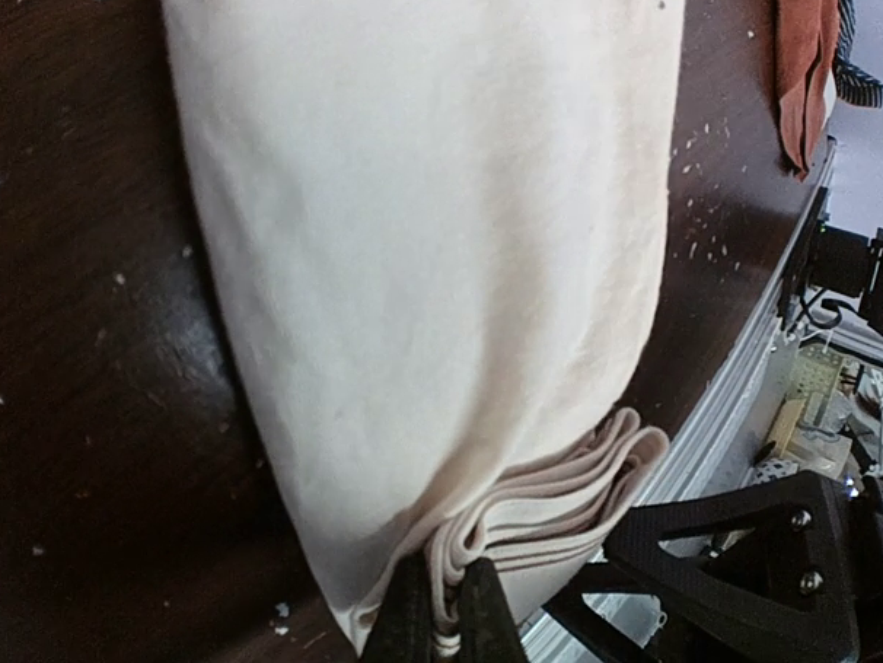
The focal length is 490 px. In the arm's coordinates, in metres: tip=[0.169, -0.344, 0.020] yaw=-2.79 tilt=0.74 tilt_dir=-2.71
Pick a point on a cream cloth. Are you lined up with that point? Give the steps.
Cream cloth: at (429, 146)
Going straight down, the gripper lands at: (403, 542)
Offset right in the image ~ 0.001 m
Offset up in the image ~ 0.083 m
Image right, in the arm's axes = (cos(yaw), sin(yaw)) = (cos(-2.79), sin(-2.79)) = (-0.939, -0.344)
Image up, in the arm's axes = (-sin(yaw), cos(yaw)) = (0.344, -0.939)
Move = offset right * image right + offset up * image up = 0.001 * (-0.939, -0.344) + 0.083 * (0.344, -0.939) = (0.028, -0.078) m
New position = tip + move = (0.169, -0.344) + (0.028, -0.078) = (0.197, -0.422) m
Length of the move = sqrt(0.028**2 + (-0.078)**2) = 0.083 m
Lined up (within 0.02 m)? 0.083 >= 0.02, so no
